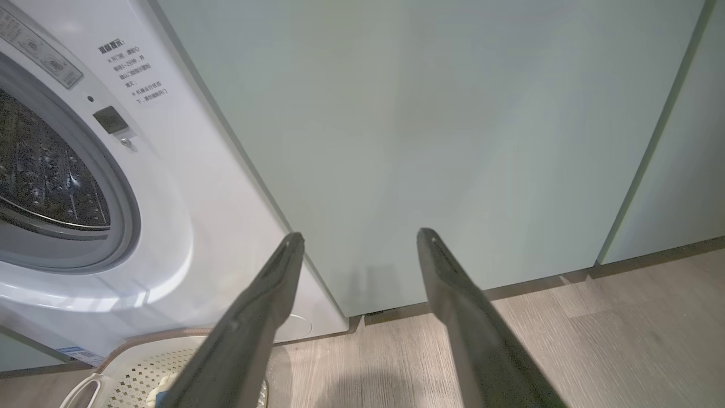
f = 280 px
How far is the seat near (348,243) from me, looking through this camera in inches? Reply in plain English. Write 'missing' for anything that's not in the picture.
missing
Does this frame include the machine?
yep
